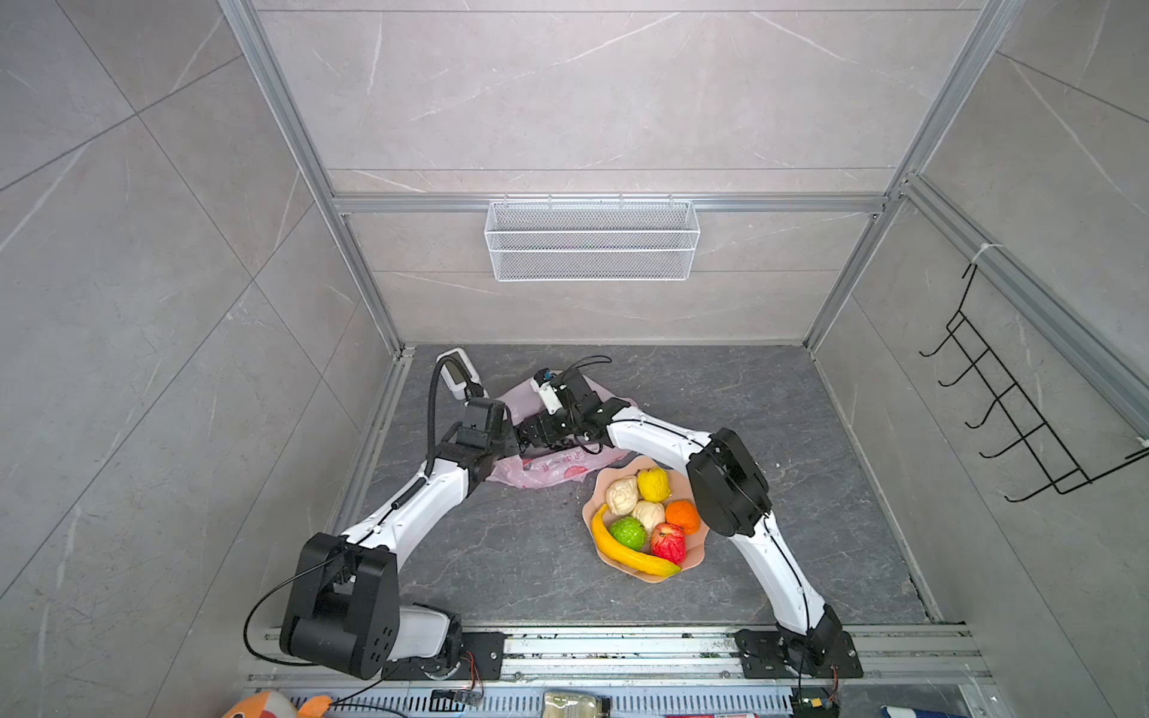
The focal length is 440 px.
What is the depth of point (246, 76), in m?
0.73
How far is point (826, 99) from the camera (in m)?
0.80
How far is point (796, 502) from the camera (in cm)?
93.9
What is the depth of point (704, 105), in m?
0.81
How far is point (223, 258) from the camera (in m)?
0.69
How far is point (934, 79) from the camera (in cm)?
78.0
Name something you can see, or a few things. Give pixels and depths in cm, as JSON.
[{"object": "aluminium mounting rail", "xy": [684, 674], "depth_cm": 74.2}, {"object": "white wire mesh basket", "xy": [521, 246], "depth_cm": 90.1}, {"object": "black wire hook rack", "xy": [1066, 475], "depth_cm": 59.3}]
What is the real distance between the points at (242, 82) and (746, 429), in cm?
118.4
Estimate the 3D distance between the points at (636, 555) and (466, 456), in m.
0.37
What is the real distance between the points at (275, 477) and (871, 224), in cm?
133.0
